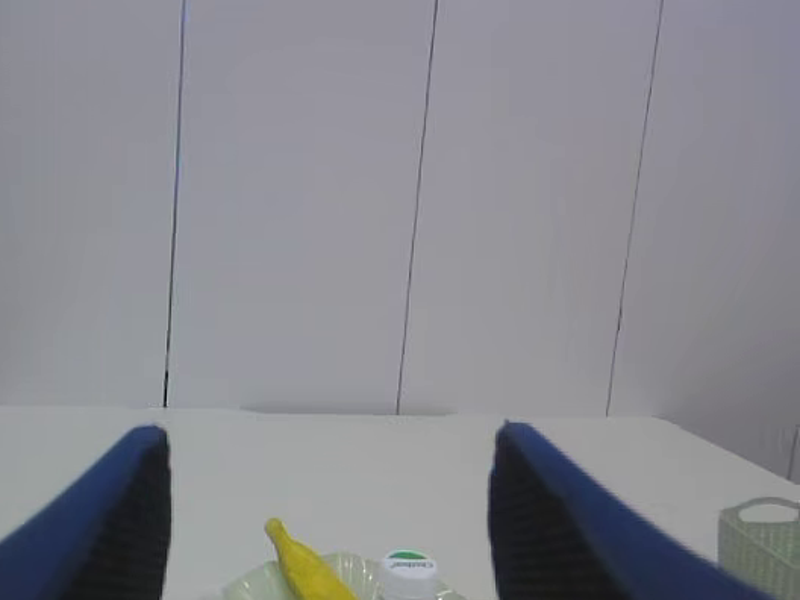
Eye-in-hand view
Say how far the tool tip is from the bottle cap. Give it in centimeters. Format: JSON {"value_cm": 29.9}
